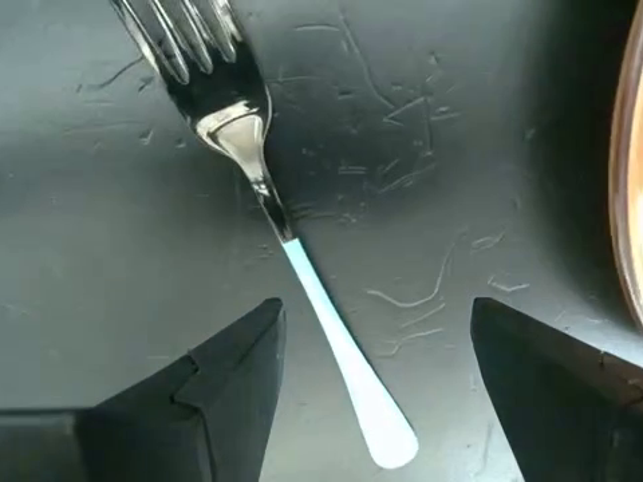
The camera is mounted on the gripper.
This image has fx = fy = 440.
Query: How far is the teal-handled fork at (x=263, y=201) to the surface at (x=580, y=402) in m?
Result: ~0.101 meters.
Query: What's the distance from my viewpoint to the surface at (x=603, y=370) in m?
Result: ~0.066 meters.
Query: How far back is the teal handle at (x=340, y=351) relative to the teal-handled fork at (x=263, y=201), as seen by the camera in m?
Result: ~0.021 meters.
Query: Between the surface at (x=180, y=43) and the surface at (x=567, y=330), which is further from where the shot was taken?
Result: The surface at (x=567, y=330).
